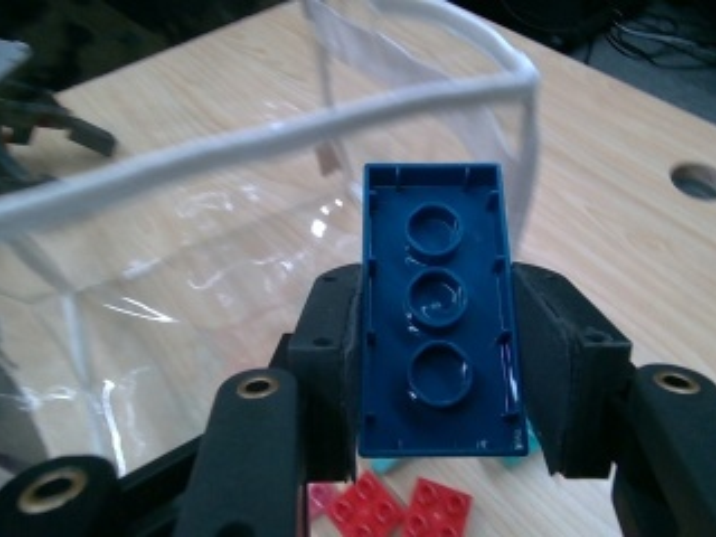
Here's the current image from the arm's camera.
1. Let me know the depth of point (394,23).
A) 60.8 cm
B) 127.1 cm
A)
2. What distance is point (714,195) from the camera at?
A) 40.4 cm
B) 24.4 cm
A)
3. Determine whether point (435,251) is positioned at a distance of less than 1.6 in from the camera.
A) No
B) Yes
A)
